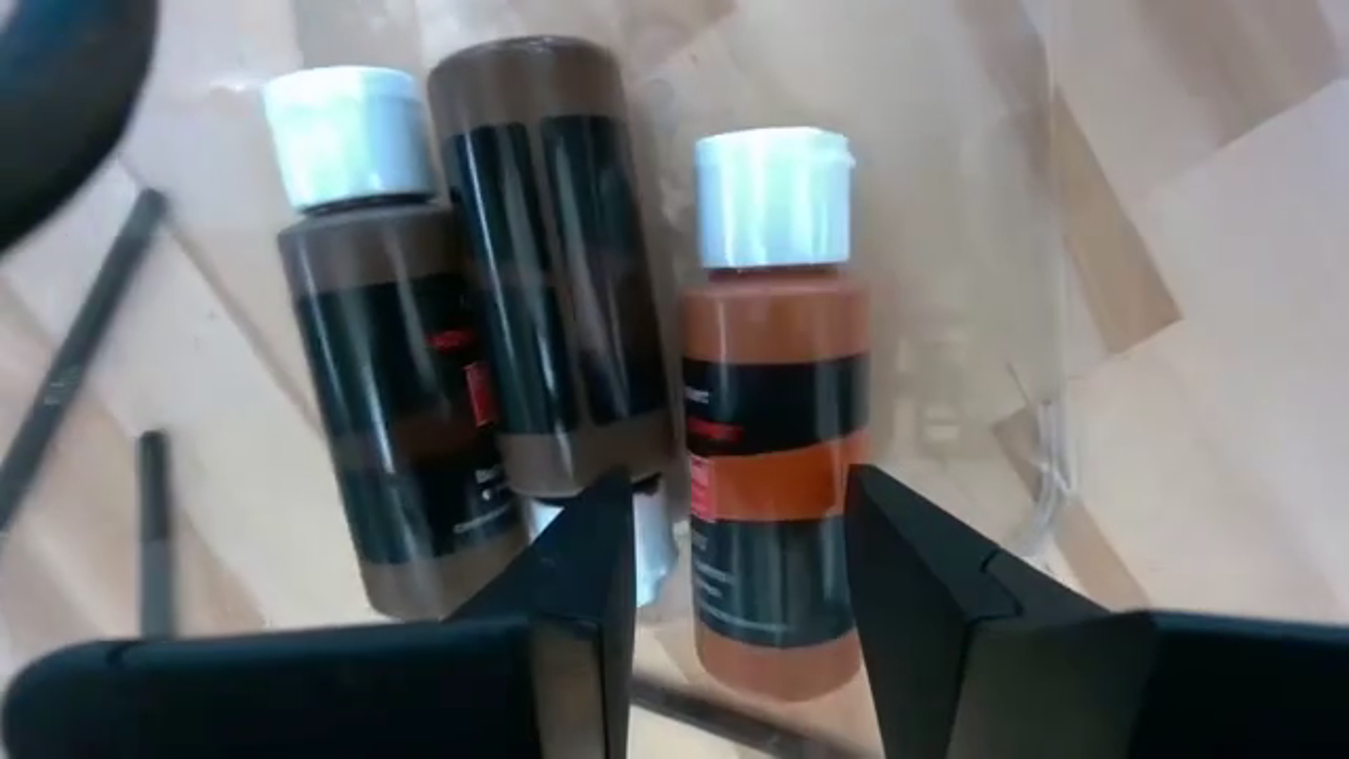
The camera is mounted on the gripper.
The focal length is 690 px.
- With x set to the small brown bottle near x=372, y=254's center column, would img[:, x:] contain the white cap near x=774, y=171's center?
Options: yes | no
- yes
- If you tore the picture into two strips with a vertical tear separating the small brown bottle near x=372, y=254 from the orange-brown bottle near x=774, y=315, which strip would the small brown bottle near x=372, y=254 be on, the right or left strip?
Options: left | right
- left
